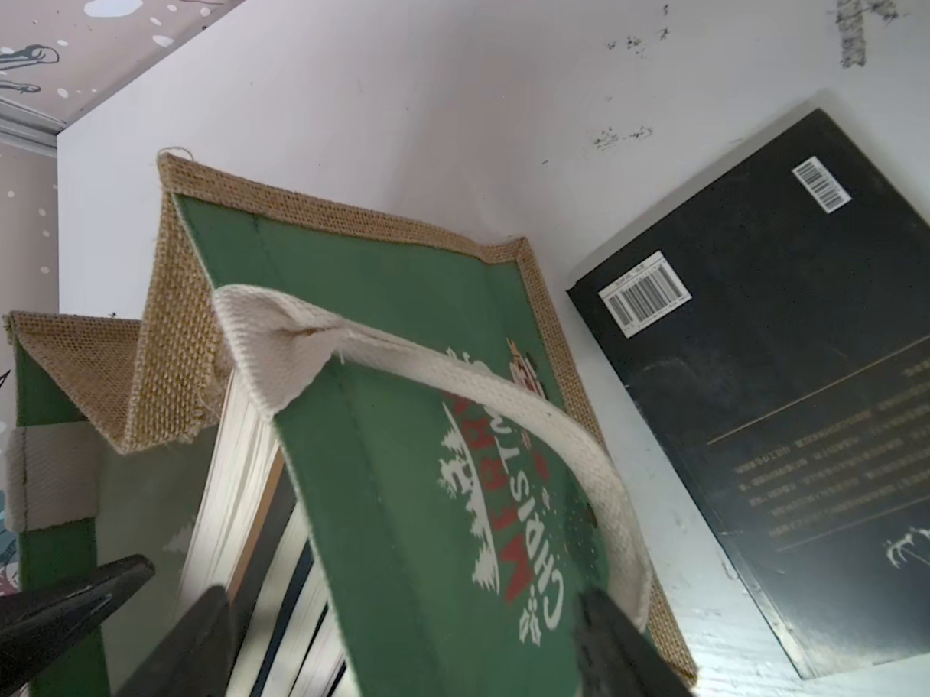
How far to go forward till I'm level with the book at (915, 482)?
4.3 inches
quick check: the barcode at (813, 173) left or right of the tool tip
Right
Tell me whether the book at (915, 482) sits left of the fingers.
No
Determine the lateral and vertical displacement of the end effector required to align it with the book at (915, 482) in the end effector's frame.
8.7 inches right; 2.8 inches down
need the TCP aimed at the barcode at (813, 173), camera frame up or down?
Up
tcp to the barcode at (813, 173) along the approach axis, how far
7.4 inches
